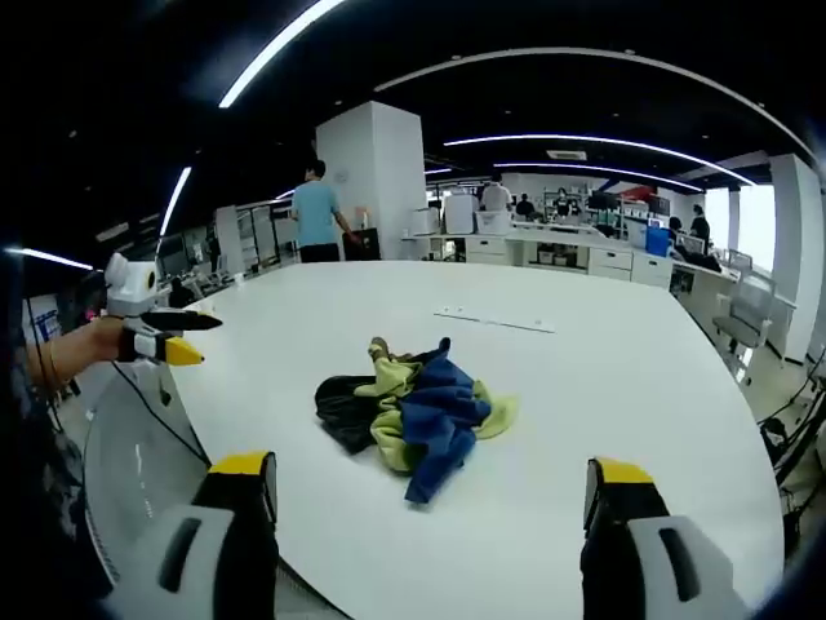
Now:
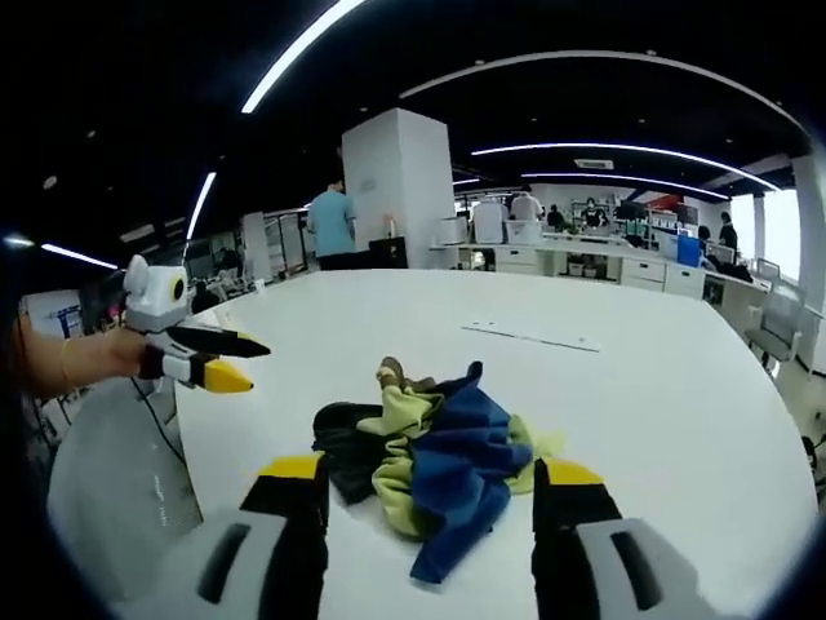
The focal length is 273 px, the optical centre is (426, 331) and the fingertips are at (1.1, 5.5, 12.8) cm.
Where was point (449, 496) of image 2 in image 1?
[430, 434]
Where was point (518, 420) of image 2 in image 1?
[480, 384]
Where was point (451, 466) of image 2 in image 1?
[429, 414]
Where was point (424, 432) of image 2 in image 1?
[408, 392]
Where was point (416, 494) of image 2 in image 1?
[406, 436]
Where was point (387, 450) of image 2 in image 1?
[381, 406]
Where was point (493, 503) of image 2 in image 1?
[462, 443]
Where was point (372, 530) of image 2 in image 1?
[373, 469]
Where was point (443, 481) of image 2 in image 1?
[425, 425]
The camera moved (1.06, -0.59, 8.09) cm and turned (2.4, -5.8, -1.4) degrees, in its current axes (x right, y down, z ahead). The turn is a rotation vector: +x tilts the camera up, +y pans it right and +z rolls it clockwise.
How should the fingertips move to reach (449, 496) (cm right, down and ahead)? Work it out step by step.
Match in image 1: (430, 434)
Lens distortion: too large to triangulate
Depth by eye ~ 17.0 cm
Right of the camera ~ 1.7 cm
Down from the camera ~ 11.9 cm
From the fingertips = (right, down, depth) - fingertips = (1.7, 11.9, 17.0) - (1.1, 5.5, 12.8) = (0.6, 6.4, 4.2) cm
Would the fingertips close on that exact spot? no
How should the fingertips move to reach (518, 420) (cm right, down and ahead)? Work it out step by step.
Match in image 1: (480, 384)
Lens distortion: too large to triangulate
Depth by eye ~ 26.6 cm
Right of the camera ~ 9.7 cm
Down from the camera ~ 9.4 cm
From the fingertips = (right, down, depth) - fingertips = (9.7, 9.4, 26.6) - (1.1, 5.5, 12.8) = (8.6, 3.9, 13.8) cm
Would the fingertips close on that exact spot? no
